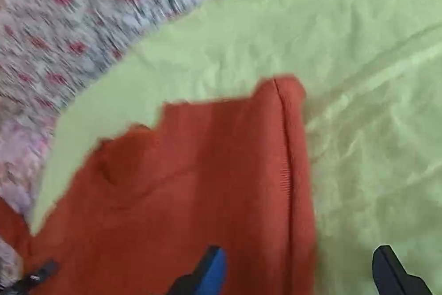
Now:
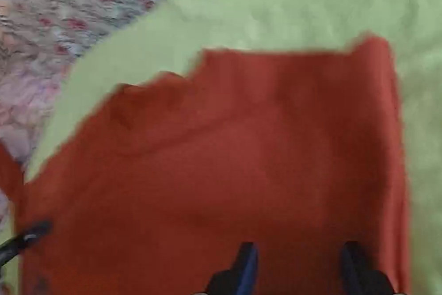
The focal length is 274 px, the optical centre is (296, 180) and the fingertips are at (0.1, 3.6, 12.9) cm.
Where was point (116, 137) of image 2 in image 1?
[102, 189]
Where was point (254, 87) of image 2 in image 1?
[209, 133]
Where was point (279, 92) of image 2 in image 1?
[229, 134]
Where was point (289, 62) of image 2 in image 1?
[232, 105]
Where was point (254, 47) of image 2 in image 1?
[211, 89]
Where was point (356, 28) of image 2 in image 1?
[301, 56]
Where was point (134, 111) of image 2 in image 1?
[114, 164]
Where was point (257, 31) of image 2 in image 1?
[213, 71]
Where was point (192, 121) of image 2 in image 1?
[163, 169]
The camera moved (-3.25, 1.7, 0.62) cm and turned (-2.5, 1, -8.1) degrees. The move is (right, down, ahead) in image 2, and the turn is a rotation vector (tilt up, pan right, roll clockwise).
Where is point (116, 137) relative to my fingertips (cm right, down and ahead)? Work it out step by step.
In image 1: (102, 189)
Lens distortion: too large to triangulate
Depth: about 23.8 cm
Right of the camera: about -18.9 cm
Down from the camera: about -4.5 cm
From the fingertips = (right, down, depth) - fingertips = (-18.9, -4.5, 23.8) - (0.1, 3.6, 12.9) = (-19.0, -8.1, 10.9) cm
Is that point where the fingertips would close? no
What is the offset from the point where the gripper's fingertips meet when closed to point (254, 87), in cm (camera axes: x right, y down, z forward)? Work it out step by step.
In image 1: (209, 133)
Lens distortion: small
With the camera's turn undone = (209, 133) rotated by (2.5, -1, 8.1) degrees = (211, 108)
Parallax in x = 211 - 254 = -43 px
Pixels from centre = 211 - 296 = -85 px
Depth = (focal length * move right - pixels from centre * move ahead) / parallax = (274 * (-3.25) - (-85) * 0.62) / (-43) = (-890.5 - (-52.7)) / (-43) = -837.8 / (-43) = 19.5 cm
Right of the camera: about -3.2 cm
Down from the camera: about -7.0 cm
From the fingertips = (right, down, depth) - fingertips = (-3.2, -7.0, 19.5) - (0.1, 3.6, 12.9) = (-3.3, -10.6, 6.6) cm
Is that point where the fingertips would close? no
